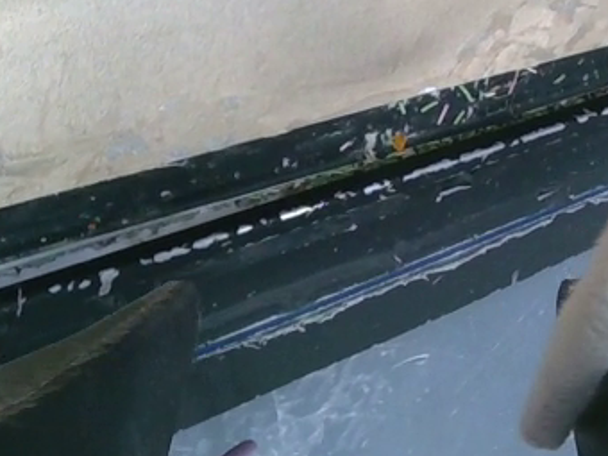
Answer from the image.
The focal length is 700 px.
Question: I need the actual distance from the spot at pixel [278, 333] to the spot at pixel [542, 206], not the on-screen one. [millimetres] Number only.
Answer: 161

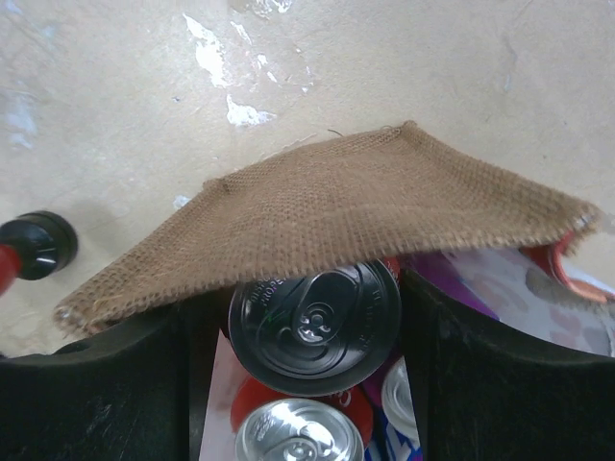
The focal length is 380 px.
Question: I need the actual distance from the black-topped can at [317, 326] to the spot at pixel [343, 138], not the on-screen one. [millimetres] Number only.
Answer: 143

